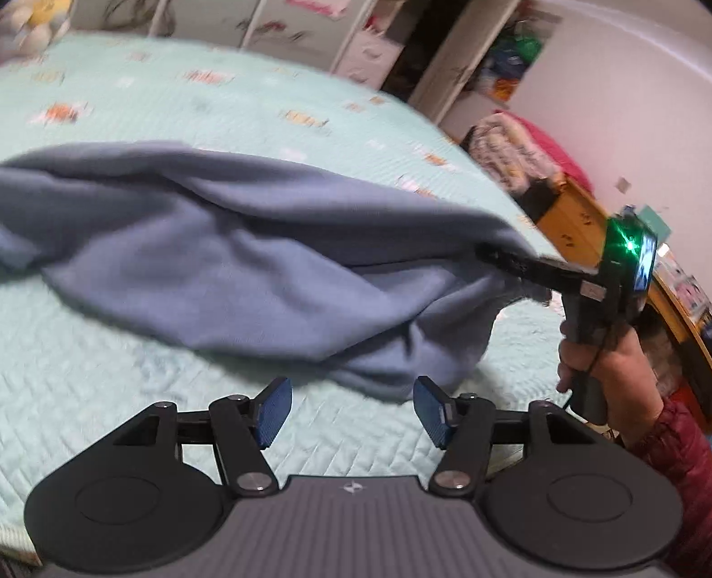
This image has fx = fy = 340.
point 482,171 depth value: 48.6 inches.
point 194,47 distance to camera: 39.4 inches.
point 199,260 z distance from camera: 9.4 inches.
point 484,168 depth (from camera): 69.7 inches.
